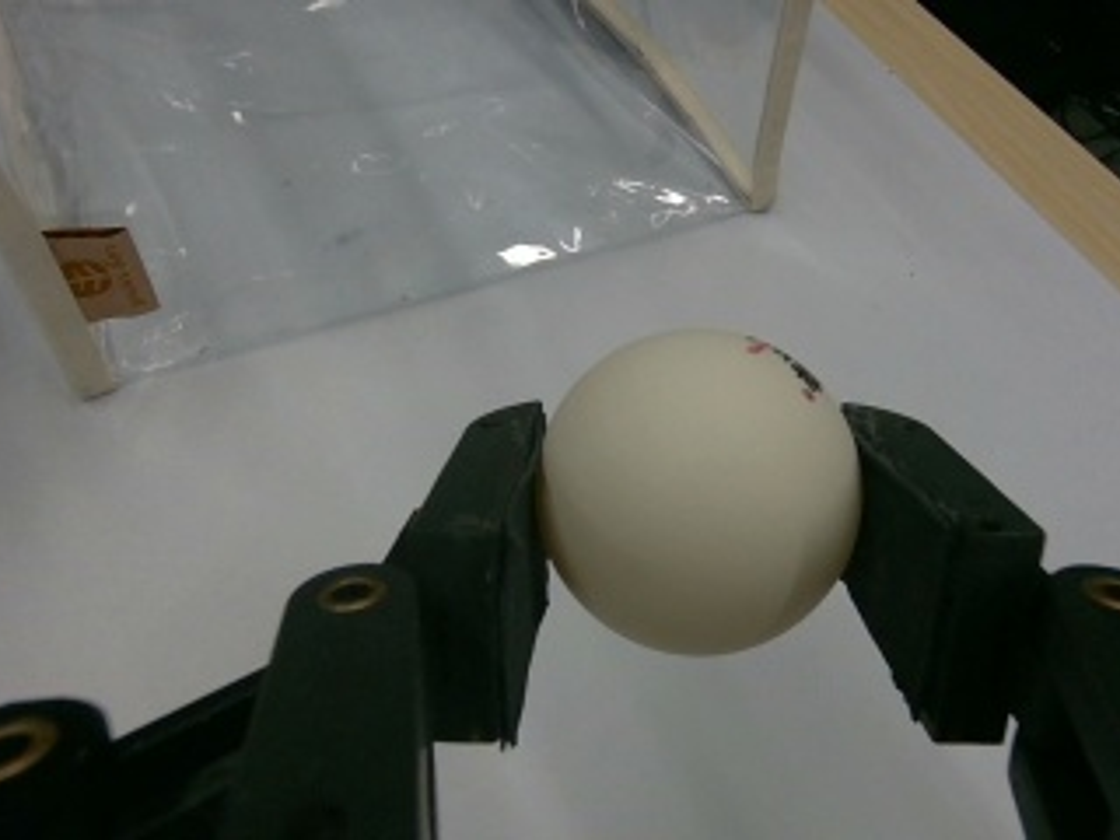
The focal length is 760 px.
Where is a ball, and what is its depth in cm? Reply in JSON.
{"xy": [694, 491], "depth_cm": 7.8}
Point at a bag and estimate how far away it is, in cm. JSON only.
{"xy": [362, 159], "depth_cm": 29.1}
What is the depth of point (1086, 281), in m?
0.312
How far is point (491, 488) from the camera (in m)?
0.080
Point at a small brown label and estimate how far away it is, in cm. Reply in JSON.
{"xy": [103, 278], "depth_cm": 19.5}
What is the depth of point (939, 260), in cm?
30.7
